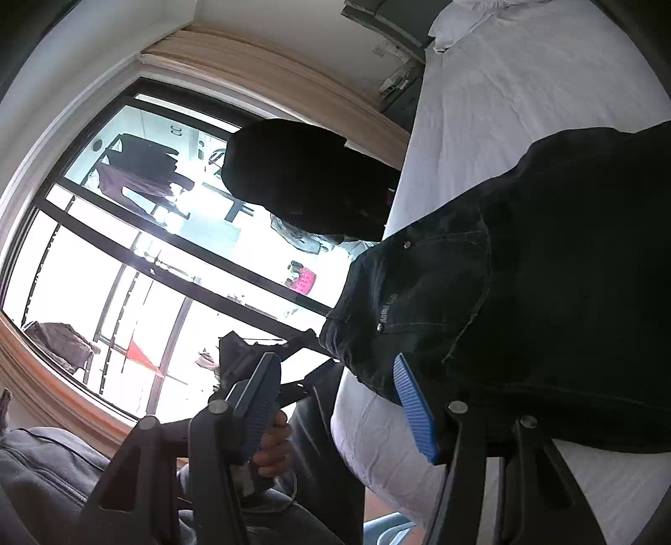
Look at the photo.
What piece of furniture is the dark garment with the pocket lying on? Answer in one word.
Bed
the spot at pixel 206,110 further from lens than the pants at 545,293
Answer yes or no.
Yes.
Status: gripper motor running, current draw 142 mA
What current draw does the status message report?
The reported current draw is 142 mA.
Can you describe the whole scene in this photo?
A gripper camera looks over a white-covered bed with a dark piece of clothing spread on it, in a room with a large bright window. Clothes hang outside beyond the glass, and a person's hand and grey clothing are visible near the bottom. Black gripper jaws with blue pads reach in from the lower edge.
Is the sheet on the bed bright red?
No, it's white.
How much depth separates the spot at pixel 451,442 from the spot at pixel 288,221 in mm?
1053
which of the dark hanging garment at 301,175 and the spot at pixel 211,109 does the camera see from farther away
spot at pixel 211,109
